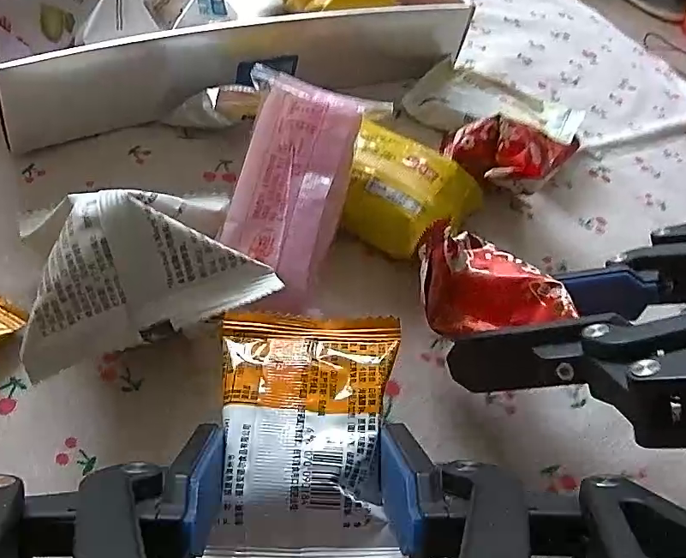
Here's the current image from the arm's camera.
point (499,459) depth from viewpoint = 203 mm
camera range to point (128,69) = 254 mm
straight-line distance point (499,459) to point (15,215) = 209 mm
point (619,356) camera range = 145 mm
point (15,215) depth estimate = 237 mm
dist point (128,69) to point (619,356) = 222 mm
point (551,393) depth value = 226 mm
